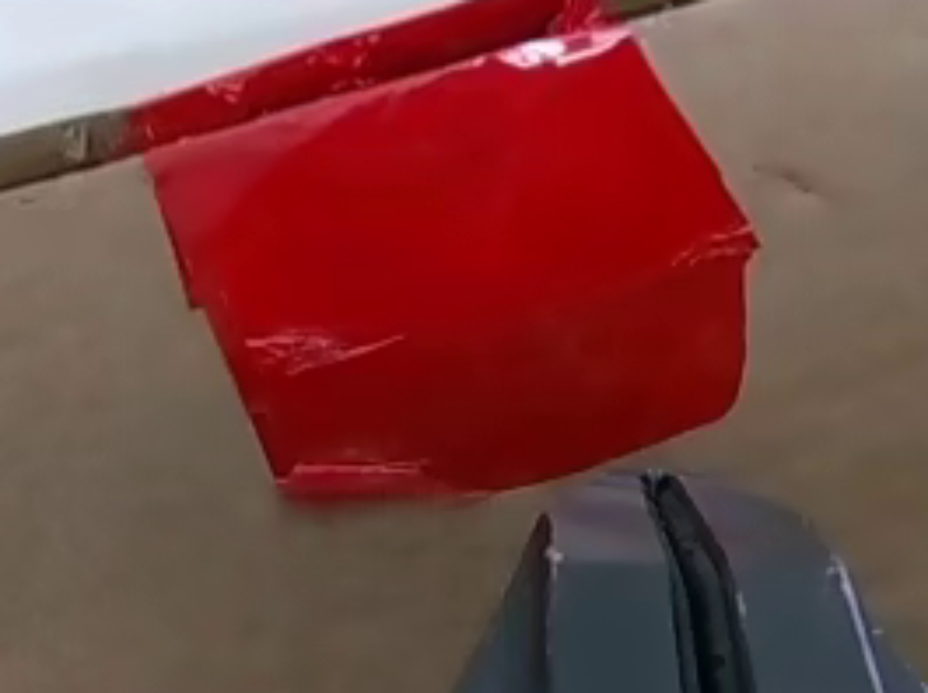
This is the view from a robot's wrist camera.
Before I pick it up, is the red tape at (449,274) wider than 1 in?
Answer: yes
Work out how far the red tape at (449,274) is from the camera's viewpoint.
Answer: 112 mm
